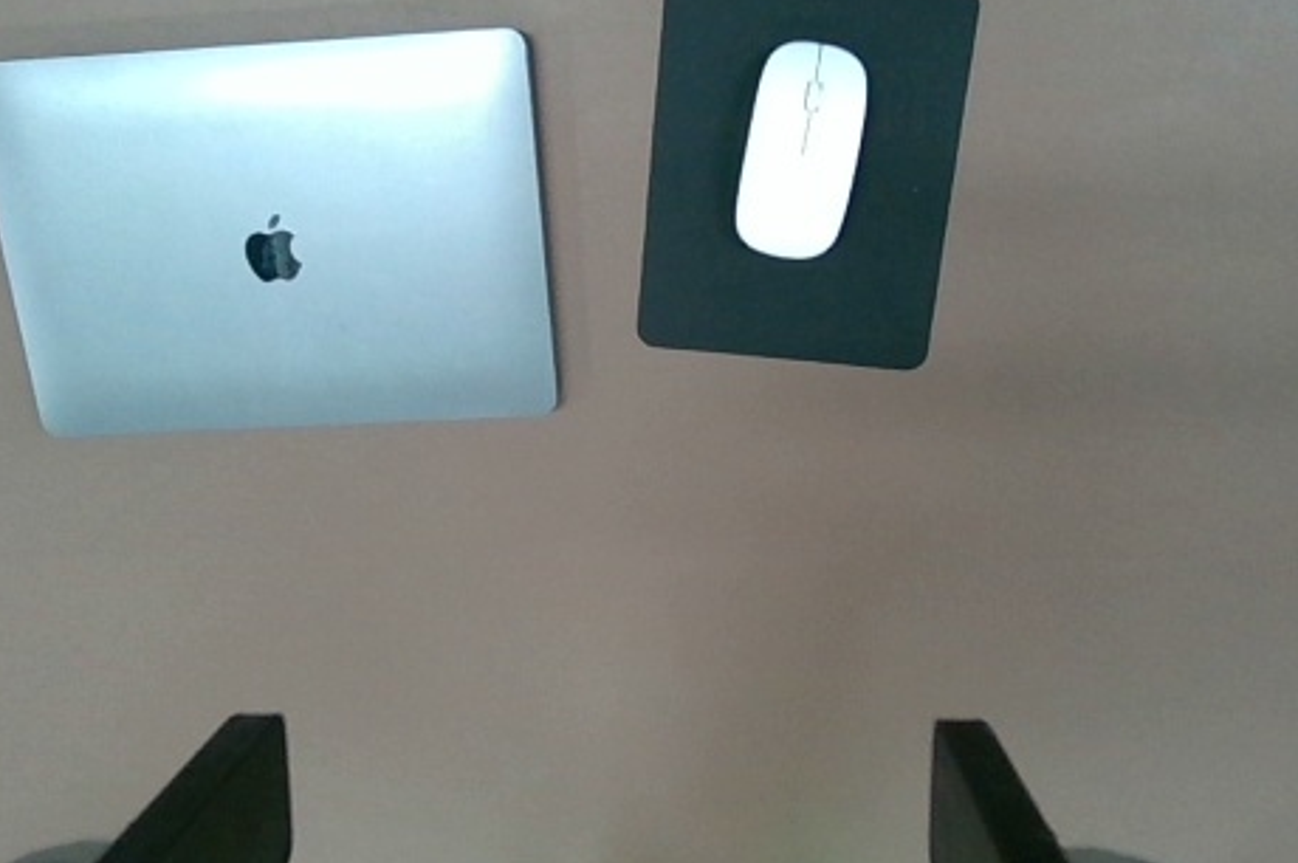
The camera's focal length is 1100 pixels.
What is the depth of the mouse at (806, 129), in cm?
57.3
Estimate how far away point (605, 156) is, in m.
0.596
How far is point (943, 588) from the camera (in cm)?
66.0
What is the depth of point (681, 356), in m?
0.625
